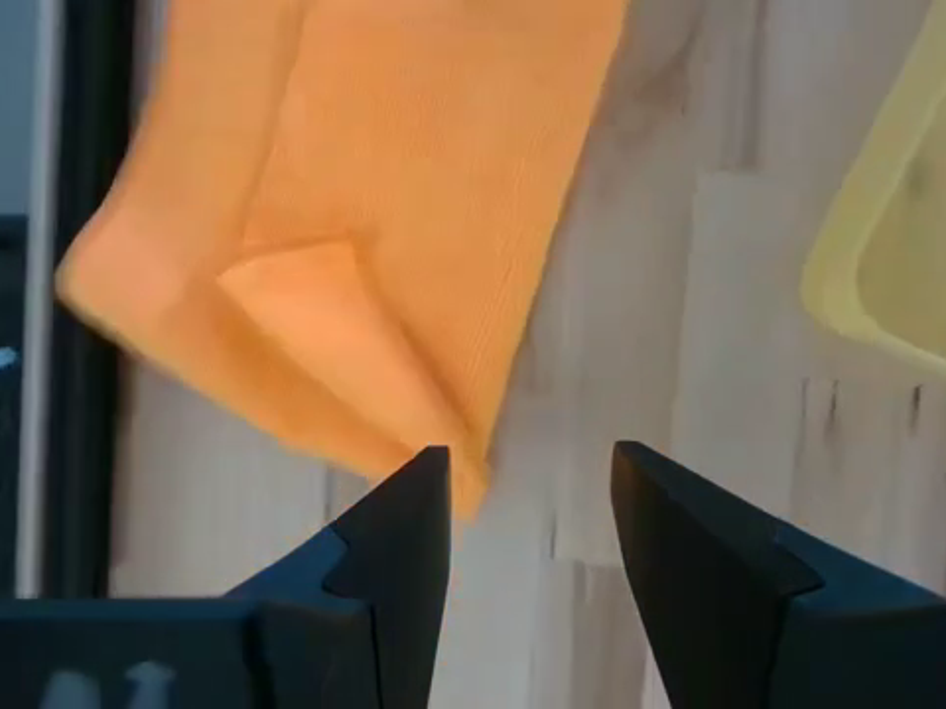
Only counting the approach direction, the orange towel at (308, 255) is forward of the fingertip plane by 138 millimeters.
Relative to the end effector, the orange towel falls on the left.
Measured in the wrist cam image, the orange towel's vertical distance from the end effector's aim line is 12 millimeters up.
